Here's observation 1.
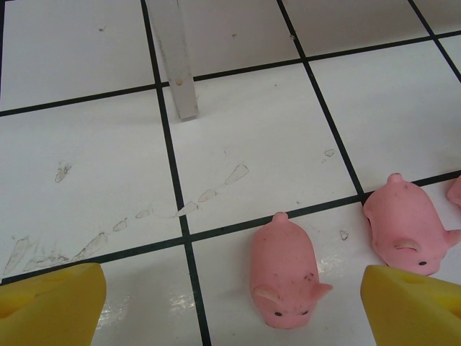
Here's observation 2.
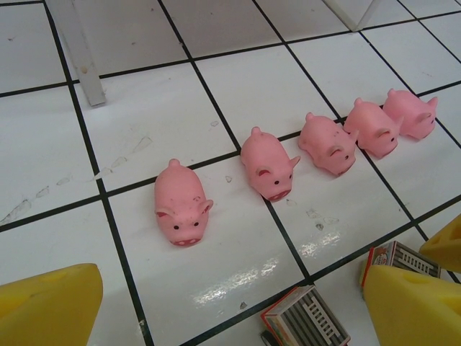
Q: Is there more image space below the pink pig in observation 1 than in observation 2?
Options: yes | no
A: no
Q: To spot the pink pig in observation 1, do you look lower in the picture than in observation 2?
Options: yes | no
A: yes
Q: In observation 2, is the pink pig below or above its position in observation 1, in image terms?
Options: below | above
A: above
